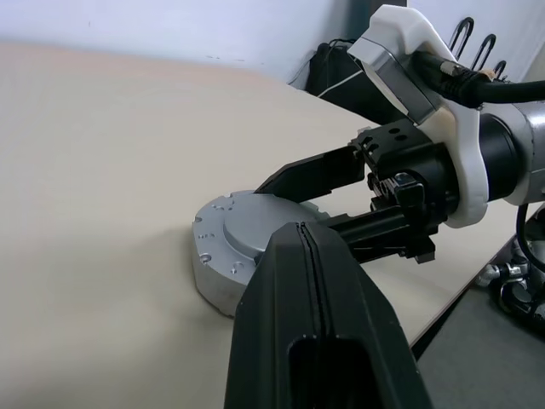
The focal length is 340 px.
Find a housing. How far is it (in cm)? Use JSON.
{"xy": [222, 242], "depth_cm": 18.5}
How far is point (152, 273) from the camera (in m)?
0.193
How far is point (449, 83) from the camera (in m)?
0.120
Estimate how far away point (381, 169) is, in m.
0.162
